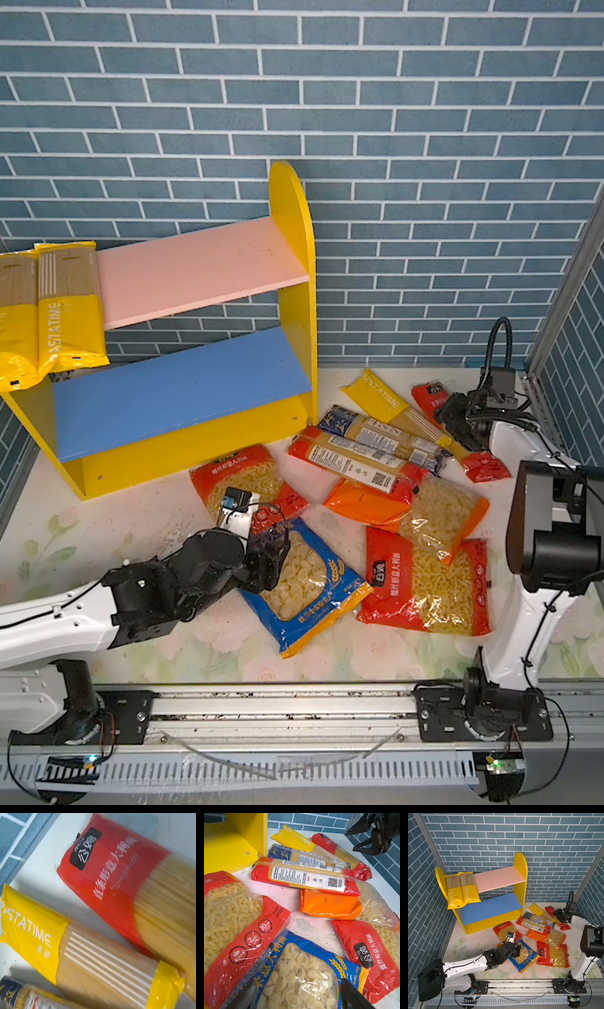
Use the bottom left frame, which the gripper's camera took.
Prompt: What depth would a depth sensor at the camera report for the yellow pack near [91, 956]?
Response: 18.2cm

Prompt: Looking at the picture, what's the actual width of the yellow pack near [91, 956]?
Response: 7.8cm

